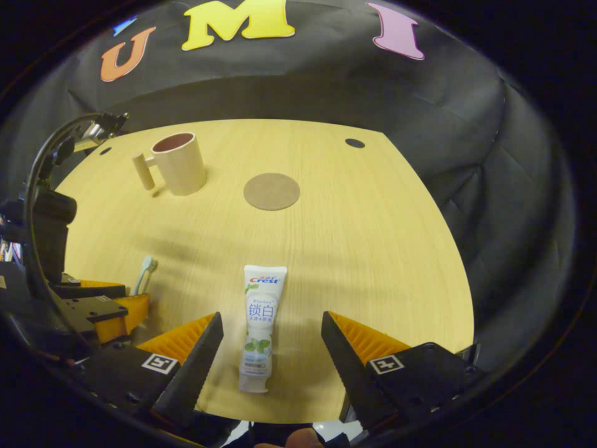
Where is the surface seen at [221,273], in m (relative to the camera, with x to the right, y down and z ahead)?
(-0.091, 0.067, 0.219)

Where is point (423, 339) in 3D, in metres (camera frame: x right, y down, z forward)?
(0.172, 0.167, 0.180)

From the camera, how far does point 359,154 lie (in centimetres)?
43.5

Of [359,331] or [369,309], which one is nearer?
[359,331]

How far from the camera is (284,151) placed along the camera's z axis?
406 millimetres

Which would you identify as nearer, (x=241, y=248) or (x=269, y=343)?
(x=269, y=343)

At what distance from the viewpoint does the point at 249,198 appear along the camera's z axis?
302mm

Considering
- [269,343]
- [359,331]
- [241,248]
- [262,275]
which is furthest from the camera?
[241,248]

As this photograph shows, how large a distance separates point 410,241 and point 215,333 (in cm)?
29.5

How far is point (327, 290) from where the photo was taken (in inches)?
8.67

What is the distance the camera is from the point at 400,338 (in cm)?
18.2

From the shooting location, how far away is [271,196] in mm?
309

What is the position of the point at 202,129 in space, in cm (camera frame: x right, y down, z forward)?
(-26.9, -31.7, 47.2)

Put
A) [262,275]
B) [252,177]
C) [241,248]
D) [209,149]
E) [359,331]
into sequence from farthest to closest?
[209,149] → [252,177] → [241,248] → [262,275] → [359,331]

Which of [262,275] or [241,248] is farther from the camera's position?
[241,248]

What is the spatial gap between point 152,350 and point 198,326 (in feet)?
0.14

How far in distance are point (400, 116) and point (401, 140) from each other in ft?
0.32

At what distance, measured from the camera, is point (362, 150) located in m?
0.45

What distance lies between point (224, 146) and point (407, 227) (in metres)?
0.42

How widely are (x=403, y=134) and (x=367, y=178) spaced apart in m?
0.34

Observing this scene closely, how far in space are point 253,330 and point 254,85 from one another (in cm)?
63.5

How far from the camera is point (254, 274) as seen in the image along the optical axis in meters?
0.20

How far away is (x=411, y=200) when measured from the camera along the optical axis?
1.135 feet
